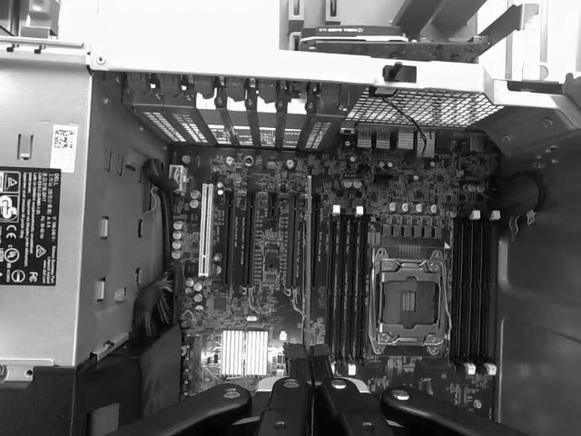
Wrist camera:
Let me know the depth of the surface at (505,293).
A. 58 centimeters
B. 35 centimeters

B

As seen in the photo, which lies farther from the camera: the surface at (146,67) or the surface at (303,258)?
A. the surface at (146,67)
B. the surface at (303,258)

B

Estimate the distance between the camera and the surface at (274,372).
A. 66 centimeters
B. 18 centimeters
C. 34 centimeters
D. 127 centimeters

C

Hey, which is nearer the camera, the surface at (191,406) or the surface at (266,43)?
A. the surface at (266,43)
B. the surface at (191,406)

B

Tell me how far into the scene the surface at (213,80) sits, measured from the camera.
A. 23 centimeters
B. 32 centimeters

A

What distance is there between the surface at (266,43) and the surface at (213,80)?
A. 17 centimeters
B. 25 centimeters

A

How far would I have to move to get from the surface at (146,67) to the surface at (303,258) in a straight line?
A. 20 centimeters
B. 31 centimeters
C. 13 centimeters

A

